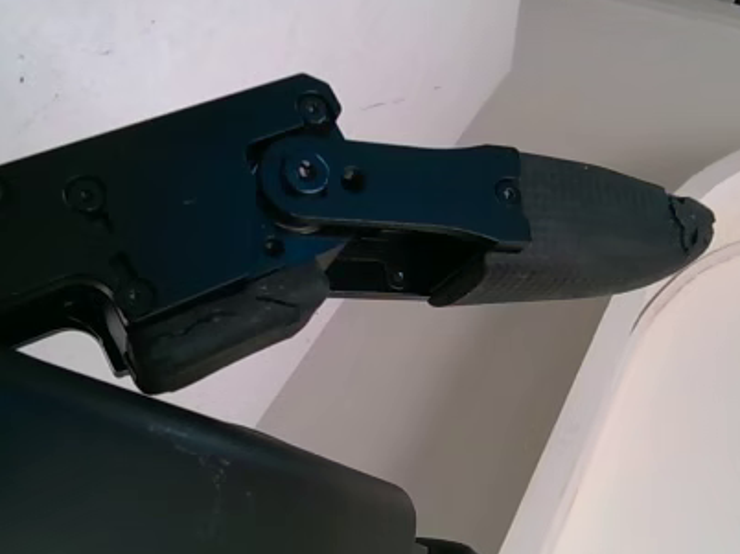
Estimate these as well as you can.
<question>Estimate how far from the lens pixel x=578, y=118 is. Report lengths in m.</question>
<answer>Somewhere near 1.332 metres.</answer>
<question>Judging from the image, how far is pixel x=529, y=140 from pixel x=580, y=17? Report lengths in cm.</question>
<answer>The distance is about 36.8 centimetres.</answer>
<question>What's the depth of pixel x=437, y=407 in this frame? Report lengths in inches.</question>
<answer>About 42.3 inches from the camera.</answer>
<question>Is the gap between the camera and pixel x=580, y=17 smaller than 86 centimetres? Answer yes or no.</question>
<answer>No.</answer>
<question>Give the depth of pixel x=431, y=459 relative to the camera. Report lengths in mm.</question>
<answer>The camera is 1028 millimetres from pixel x=431, y=459.</answer>
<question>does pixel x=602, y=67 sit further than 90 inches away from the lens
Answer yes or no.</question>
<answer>No.</answer>
